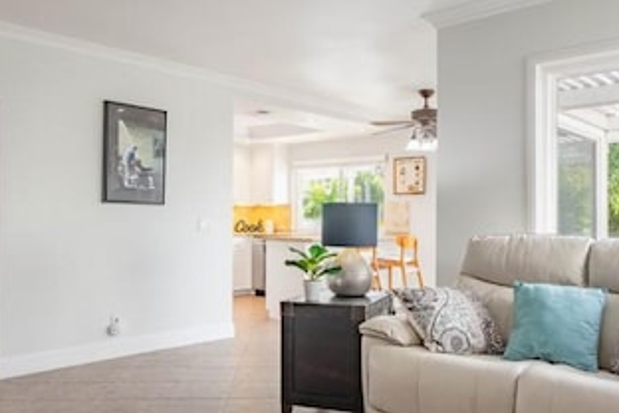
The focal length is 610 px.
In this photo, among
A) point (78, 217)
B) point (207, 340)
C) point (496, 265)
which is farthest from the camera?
point (207, 340)

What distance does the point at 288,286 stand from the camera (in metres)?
6.48

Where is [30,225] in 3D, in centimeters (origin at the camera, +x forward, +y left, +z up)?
(444, 200, -13)

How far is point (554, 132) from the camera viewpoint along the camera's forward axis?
3.64 m

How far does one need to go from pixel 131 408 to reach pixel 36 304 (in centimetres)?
131

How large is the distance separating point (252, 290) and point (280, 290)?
229 centimetres

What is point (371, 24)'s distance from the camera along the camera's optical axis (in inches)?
164

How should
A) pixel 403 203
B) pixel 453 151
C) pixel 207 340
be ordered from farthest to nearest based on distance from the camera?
pixel 403 203, pixel 207 340, pixel 453 151

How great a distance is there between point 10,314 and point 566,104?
157 inches

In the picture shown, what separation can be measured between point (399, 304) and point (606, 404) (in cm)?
110

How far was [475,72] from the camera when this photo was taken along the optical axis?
12.7ft

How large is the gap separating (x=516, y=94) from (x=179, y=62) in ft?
9.54

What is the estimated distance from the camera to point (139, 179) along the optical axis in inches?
199

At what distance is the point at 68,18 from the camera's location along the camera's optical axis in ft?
13.5

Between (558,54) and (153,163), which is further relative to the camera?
(153,163)

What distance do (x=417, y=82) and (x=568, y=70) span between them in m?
2.36

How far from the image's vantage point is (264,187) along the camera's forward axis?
32.1ft

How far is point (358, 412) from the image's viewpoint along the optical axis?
323 cm

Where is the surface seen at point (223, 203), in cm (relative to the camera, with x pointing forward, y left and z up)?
(578, 81, 4)

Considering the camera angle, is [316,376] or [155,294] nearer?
[316,376]

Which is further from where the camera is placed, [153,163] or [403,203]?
[403,203]

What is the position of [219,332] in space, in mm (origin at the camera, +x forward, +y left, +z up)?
(5678, 829, -1156)

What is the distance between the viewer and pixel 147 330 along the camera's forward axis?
5171 millimetres
